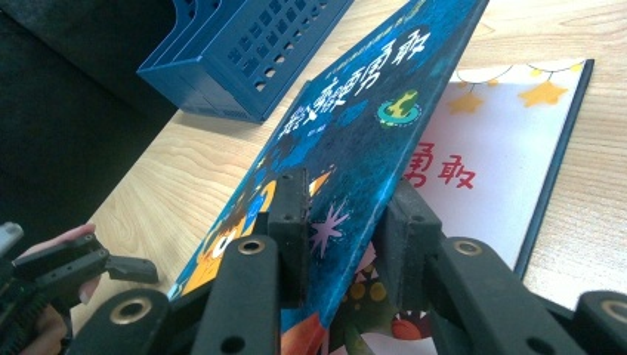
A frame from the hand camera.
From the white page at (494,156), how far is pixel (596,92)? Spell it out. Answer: five centimetres
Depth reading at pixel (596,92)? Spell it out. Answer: fifteen centimetres
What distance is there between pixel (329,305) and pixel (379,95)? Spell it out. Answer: eleven centimetres
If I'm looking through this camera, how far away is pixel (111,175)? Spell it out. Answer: one hundred eight centimetres
